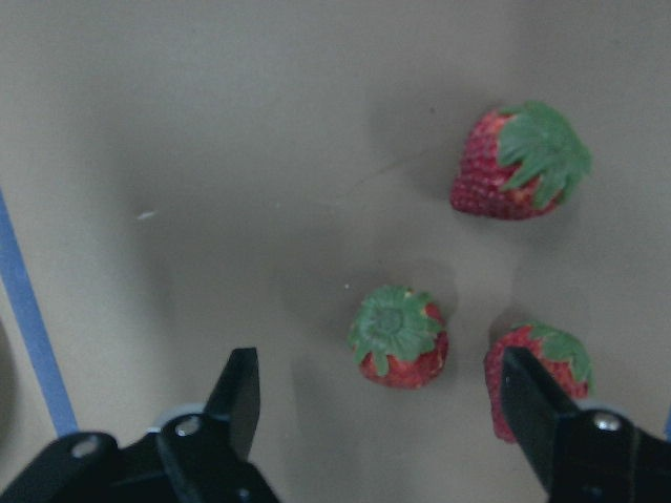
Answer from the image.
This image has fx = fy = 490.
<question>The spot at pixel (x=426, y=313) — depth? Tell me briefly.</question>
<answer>The spot at pixel (x=426, y=313) sits about 15.6 cm away.</answer>
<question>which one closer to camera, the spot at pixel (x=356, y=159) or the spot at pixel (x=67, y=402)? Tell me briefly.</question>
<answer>The closer one is the spot at pixel (x=356, y=159).</answer>
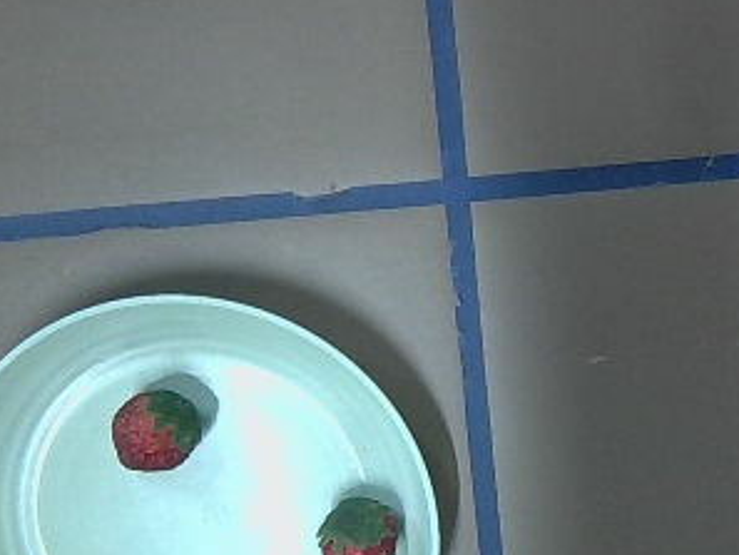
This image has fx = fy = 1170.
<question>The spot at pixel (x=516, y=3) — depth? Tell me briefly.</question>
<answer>The spot at pixel (x=516, y=3) sits about 43.8 cm away.</answer>
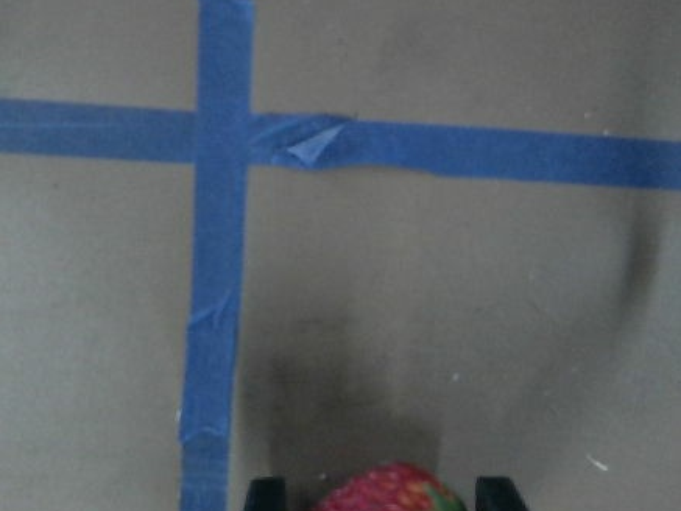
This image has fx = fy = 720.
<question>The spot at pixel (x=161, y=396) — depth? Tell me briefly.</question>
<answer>The spot at pixel (x=161, y=396) sits about 14.5 cm away.</answer>
